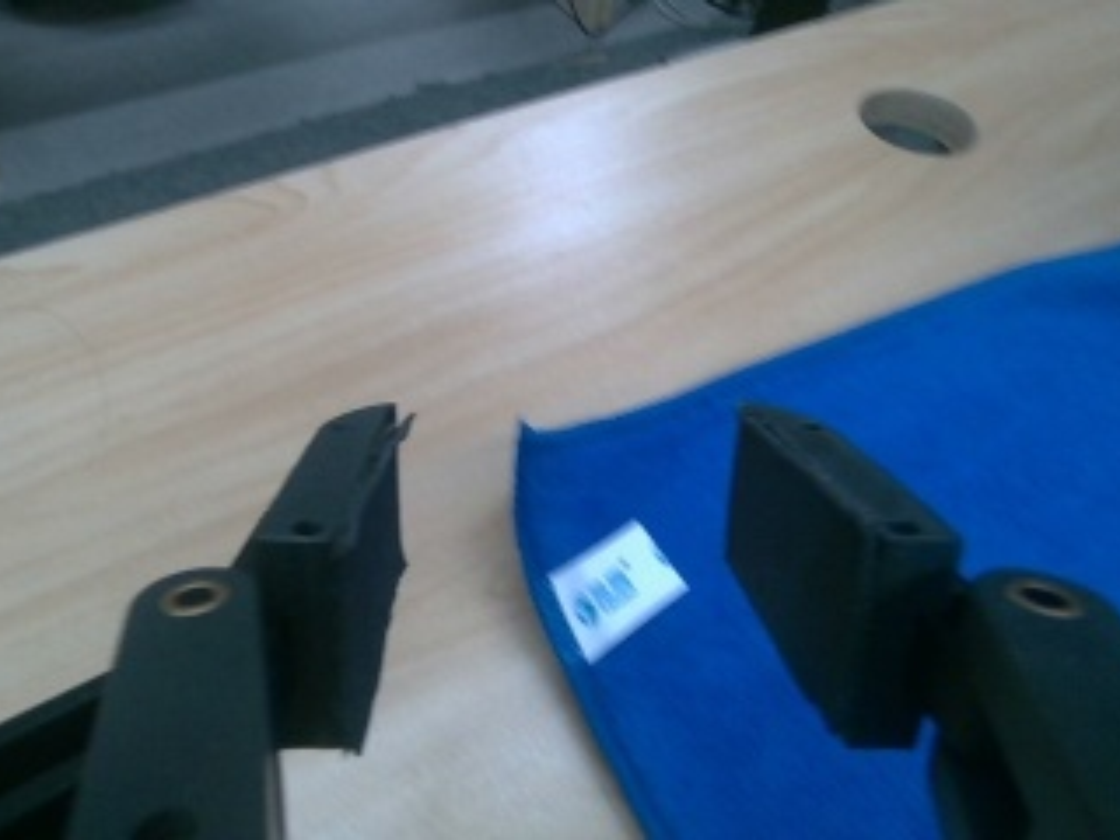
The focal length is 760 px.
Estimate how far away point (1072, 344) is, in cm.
24.5
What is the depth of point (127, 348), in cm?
23.9
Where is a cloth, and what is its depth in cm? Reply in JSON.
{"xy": [971, 456], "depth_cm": 21.9}
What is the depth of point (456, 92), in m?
1.37
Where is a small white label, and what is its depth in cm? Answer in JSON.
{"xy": [614, 586], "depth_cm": 18.8}
